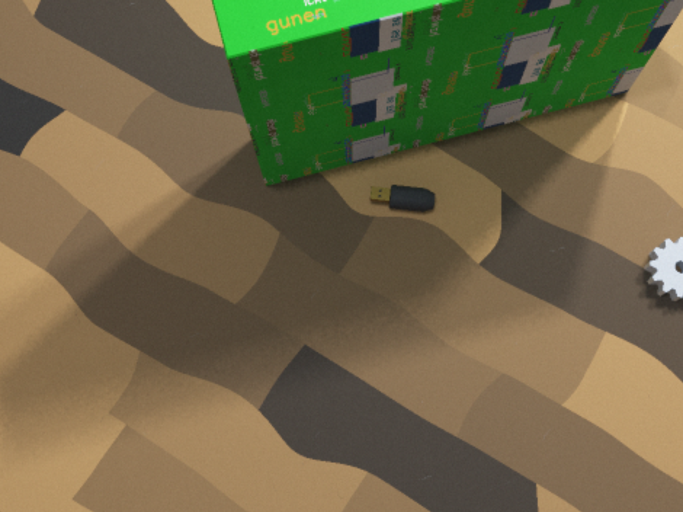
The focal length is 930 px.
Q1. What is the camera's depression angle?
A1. 75°

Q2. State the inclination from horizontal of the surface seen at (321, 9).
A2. 0°

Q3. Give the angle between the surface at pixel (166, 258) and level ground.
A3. 0°

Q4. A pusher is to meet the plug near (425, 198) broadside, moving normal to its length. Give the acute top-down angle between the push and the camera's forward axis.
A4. 7°

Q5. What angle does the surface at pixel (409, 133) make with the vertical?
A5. 0°

